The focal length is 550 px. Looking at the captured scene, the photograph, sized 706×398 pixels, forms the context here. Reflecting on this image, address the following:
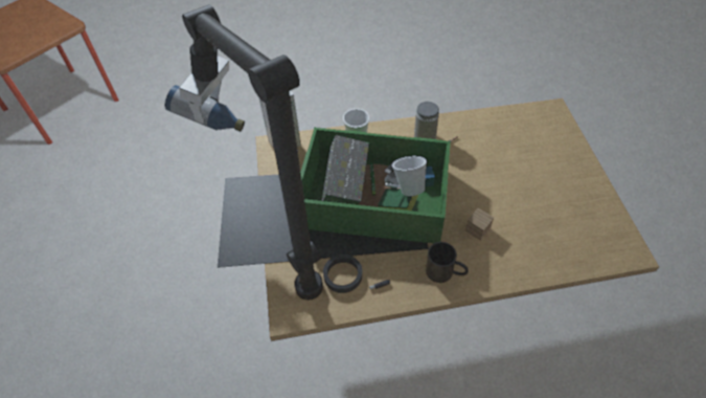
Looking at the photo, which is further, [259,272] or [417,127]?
[259,272]

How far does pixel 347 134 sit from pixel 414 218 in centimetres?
32.8

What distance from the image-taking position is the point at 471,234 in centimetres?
144.8

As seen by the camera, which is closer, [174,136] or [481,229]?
[481,229]

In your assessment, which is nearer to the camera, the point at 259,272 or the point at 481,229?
the point at 481,229

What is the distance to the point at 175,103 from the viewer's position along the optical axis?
1306 millimetres

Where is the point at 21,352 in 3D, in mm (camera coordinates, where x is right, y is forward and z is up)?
(-1216, 2146, -564)

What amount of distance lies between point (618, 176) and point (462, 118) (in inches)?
49.87

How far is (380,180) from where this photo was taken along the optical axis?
1559mm

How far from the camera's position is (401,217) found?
1.36m

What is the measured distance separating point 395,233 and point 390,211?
9.2 cm

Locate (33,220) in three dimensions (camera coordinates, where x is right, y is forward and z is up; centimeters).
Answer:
(-137.8, 251.3, -9.2)

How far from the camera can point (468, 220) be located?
1.42 meters

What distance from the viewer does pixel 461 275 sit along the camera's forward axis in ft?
4.42

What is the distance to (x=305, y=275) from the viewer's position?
1.28 m

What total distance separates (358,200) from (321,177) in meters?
0.20

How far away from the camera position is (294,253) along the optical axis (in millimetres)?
1220
